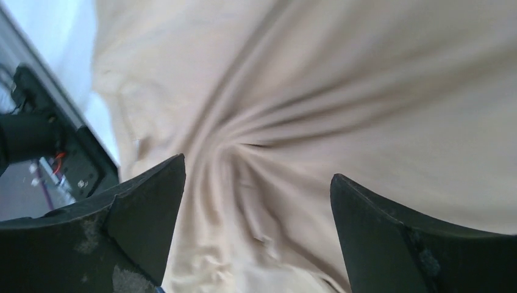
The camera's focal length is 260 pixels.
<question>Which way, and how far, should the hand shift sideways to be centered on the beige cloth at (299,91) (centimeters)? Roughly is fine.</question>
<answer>right 3</answer>
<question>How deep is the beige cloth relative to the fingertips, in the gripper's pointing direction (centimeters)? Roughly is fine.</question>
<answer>8</answer>
